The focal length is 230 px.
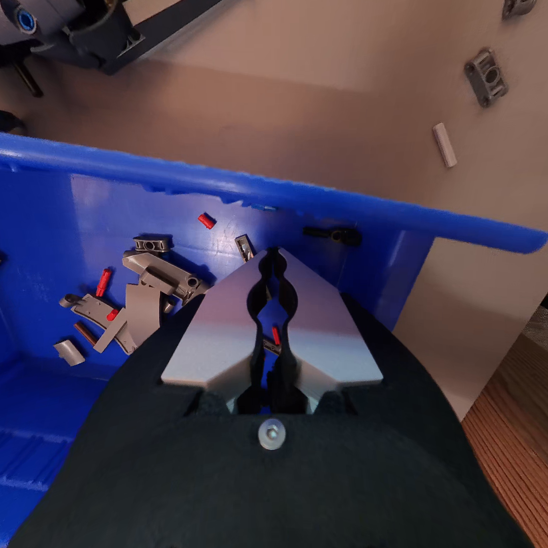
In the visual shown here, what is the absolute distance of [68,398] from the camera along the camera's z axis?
0.196m

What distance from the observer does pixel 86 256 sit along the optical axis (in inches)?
6.44

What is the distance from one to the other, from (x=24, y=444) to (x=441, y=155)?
13.12 inches

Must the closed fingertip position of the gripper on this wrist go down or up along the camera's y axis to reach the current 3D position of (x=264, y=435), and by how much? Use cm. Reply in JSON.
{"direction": "down", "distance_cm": 5.1}

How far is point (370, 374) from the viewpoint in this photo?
6.5 cm

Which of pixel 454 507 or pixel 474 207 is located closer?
pixel 454 507

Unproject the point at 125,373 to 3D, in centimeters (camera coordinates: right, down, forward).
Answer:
(-4.2, 2.8, 6.5)

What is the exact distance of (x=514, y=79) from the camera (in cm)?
11.2

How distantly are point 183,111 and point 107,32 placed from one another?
0.125ft

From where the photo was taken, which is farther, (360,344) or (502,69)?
(502,69)

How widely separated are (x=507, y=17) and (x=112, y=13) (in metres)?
0.171

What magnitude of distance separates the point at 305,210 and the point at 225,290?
61mm

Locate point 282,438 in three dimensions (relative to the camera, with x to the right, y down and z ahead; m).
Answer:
(0.002, 0.035, 0.049)

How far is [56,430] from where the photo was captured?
0.574ft

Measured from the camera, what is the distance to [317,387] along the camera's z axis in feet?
0.220

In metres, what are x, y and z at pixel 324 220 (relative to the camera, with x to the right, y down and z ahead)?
(0.031, -0.033, 0.142)

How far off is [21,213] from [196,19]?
161 mm

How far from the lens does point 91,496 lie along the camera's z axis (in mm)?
41

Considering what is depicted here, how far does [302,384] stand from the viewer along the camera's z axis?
0.234 ft

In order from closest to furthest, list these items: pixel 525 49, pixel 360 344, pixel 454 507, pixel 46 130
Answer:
pixel 454 507
pixel 360 344
pixel 525 49
pixel 46 130

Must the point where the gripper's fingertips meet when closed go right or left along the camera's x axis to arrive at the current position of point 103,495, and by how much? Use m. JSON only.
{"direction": "left", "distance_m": 0.031}

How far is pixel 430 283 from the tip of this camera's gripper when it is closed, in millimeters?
110

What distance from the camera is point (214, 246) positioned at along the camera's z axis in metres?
0.155

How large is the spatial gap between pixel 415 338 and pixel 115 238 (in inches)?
9.06

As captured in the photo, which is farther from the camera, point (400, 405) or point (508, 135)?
point (508, 135)

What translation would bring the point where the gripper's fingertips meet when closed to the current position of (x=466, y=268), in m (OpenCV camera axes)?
(0.127, 0.012, 0.000)

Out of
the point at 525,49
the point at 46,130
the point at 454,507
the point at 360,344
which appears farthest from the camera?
the point at 46,130
